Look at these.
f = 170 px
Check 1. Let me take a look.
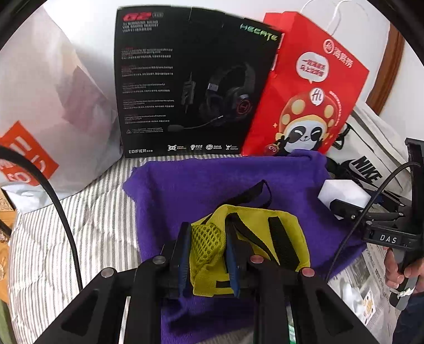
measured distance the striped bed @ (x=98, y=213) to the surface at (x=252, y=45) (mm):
302
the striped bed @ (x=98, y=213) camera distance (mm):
189
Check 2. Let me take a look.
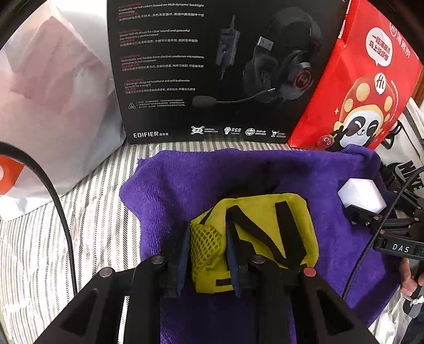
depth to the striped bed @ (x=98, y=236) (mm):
121
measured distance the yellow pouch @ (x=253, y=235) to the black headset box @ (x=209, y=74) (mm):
137
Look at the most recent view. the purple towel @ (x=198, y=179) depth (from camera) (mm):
136
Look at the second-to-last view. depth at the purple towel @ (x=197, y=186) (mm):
234
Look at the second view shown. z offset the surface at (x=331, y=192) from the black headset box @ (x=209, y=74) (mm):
44
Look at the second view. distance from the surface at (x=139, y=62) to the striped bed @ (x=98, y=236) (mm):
155
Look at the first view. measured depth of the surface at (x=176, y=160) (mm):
227
